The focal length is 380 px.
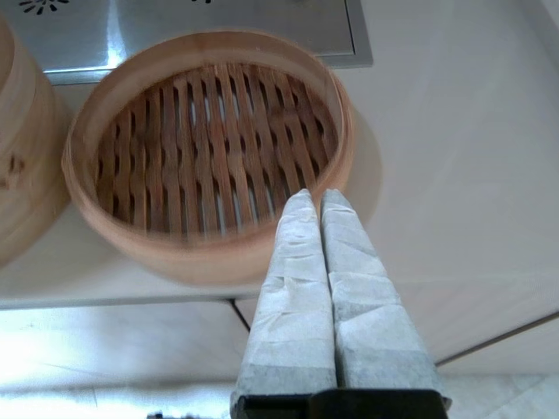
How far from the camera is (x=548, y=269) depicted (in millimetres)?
363

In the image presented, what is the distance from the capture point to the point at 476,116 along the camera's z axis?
0.450 meters

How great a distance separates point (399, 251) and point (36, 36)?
24.25 inches

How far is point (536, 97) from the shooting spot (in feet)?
1.495

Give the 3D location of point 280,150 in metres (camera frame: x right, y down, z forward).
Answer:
(0.002, -0.063, 0.400)

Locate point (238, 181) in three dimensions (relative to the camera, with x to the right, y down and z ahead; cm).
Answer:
(-4.2, -2.8, 38.3)

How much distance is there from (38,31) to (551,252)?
0.753 meters

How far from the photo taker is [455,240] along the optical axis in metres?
0.382

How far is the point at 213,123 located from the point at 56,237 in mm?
208

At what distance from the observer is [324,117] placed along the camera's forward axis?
0.416 meters

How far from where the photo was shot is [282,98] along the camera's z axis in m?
0.443

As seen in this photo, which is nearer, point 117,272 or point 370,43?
point 117,272

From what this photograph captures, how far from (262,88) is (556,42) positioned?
39.5 centimetres

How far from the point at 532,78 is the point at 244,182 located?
0.396m

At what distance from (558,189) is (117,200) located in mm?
467

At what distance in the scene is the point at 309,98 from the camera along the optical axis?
1.422 ft

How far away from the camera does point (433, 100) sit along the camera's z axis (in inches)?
18.38

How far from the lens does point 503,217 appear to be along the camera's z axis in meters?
0.388

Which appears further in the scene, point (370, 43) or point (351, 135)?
point (370, 43)

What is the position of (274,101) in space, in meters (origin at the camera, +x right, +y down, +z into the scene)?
(-0.006, -0.126, 0.439)
